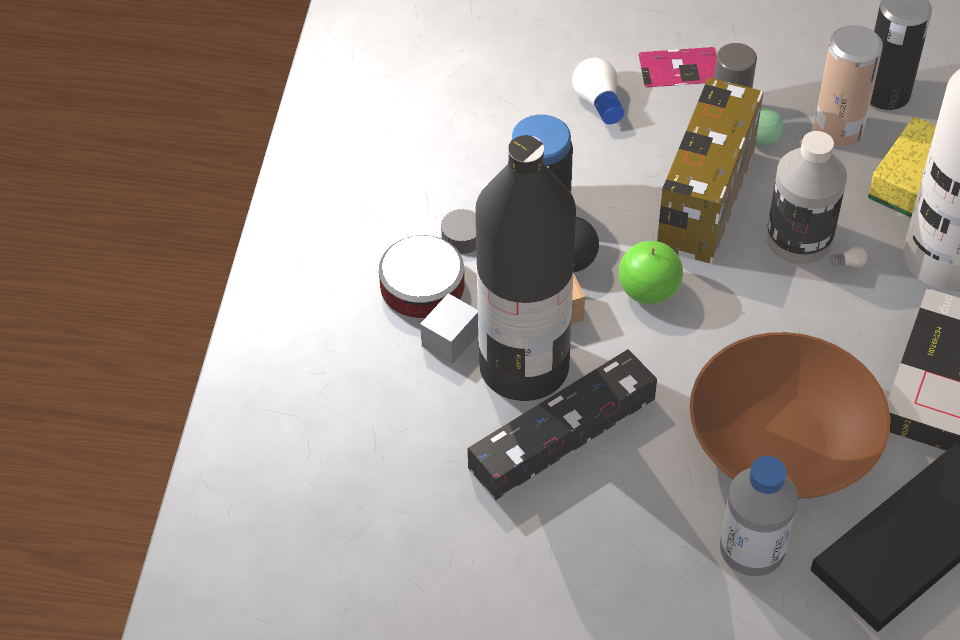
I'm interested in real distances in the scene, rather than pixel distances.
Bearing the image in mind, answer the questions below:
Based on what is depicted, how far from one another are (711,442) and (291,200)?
0.523 m

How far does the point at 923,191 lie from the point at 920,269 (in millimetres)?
96

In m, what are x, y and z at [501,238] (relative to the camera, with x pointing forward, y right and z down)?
(1.569, 0.018, -0.070)

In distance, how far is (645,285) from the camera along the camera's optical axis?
1.780 meters

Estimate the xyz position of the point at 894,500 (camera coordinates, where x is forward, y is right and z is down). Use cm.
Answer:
(165.6, 37.6, 16.4)

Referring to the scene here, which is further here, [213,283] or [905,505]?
[213,283]

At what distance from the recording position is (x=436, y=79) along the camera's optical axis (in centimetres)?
201.3

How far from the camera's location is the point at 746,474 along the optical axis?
5.167 feet

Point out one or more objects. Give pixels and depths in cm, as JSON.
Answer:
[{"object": "box", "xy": [898, 545], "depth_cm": 162.8}, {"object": "can", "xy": [848, 84], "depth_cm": 186.4}]

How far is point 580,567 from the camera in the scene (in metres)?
1.643

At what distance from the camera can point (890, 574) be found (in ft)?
5.286

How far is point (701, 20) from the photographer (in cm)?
206.2

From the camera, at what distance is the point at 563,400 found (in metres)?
1.709

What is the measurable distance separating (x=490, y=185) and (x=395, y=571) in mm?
359

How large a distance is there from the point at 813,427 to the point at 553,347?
0.852 ft

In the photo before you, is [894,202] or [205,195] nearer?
[894,202]

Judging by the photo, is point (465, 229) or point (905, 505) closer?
point (905, 505)

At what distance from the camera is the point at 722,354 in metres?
1.726
